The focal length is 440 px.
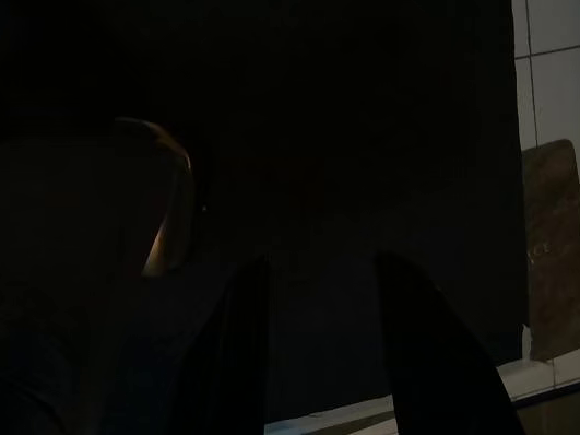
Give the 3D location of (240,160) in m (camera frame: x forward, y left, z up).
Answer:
(0.523, 0.059, 0.069)

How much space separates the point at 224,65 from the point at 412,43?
223 millimetres

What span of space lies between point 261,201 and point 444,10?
31.3cm

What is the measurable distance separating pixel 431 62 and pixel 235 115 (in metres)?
0.245

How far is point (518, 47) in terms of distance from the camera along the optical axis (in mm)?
540

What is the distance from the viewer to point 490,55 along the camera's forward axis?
53.5cm

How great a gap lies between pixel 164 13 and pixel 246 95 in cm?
12.5

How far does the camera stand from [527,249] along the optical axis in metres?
0.614

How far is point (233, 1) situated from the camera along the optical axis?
18.98 inches

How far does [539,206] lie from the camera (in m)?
0.604

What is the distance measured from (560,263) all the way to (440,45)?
0.361 meters

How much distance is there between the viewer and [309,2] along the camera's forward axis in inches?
19.34

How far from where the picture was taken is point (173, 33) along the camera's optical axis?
48.9 cm

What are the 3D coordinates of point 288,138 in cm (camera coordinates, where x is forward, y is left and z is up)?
(52.5, 0.2, 9.6)

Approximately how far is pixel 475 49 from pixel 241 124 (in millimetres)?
299

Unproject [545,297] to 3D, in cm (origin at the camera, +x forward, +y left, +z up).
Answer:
(63.8, -36.9, -11.5)

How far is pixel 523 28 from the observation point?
53.5cm

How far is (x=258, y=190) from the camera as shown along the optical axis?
53.2cm
